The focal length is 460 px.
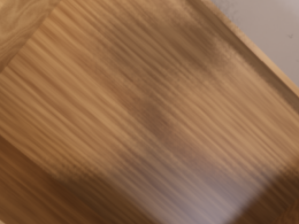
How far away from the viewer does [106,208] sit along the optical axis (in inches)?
9.32

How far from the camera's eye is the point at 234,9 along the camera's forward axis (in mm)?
210

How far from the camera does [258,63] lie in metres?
0.210

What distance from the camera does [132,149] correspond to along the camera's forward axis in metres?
0.228

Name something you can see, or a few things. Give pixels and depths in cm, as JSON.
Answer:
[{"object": "bin", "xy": [139, 141], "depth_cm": 22.7}]

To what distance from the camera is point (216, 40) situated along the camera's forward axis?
21.1 centimetres

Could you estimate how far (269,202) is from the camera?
0.224 meters

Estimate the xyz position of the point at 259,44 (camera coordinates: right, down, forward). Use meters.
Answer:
(0.051, -0.032, 0.211)

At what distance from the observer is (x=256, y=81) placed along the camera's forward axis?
0.696ft

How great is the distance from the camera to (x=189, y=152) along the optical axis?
224 millimetres
